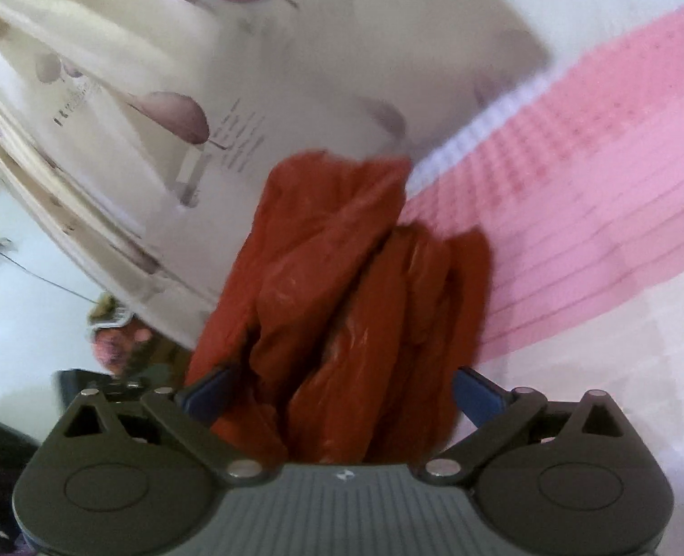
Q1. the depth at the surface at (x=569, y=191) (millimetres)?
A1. I'd say 176 millimetres.

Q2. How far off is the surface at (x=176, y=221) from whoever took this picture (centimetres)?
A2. 75.0 centimetres, roughly.

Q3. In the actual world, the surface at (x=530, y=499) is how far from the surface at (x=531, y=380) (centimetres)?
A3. approx 11.0 centimetres

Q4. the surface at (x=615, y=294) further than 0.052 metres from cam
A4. yes

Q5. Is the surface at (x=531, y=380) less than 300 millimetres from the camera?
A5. yes

